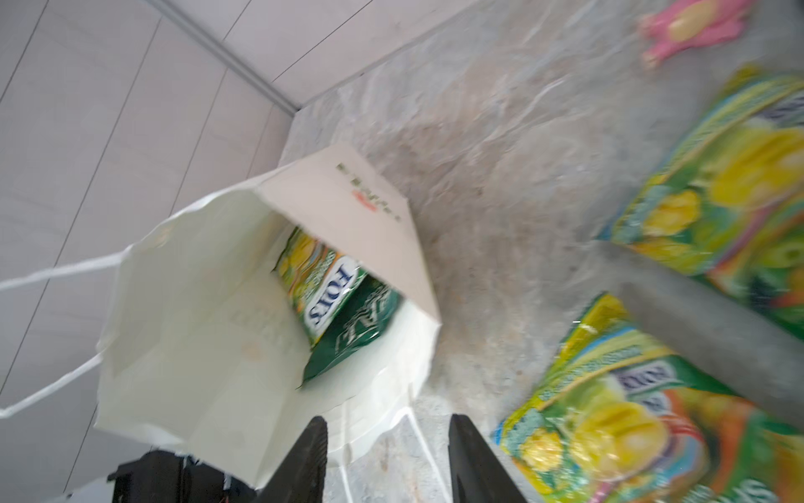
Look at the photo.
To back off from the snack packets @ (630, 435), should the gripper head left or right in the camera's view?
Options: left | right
left
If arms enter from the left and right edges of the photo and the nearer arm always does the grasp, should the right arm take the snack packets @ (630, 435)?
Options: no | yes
yes
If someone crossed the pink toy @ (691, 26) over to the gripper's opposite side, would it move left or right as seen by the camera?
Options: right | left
left
